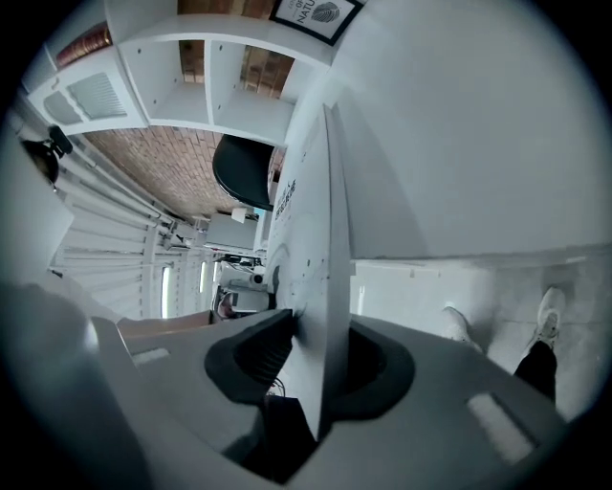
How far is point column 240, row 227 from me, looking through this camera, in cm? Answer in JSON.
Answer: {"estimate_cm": 223}
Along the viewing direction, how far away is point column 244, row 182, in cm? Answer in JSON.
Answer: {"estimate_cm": 41}
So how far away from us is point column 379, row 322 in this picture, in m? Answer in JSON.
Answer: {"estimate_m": 0.08}
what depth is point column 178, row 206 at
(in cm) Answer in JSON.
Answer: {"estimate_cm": 201}
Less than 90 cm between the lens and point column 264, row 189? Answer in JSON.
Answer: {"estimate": true}
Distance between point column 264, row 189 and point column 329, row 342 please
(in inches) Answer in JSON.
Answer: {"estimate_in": 18}
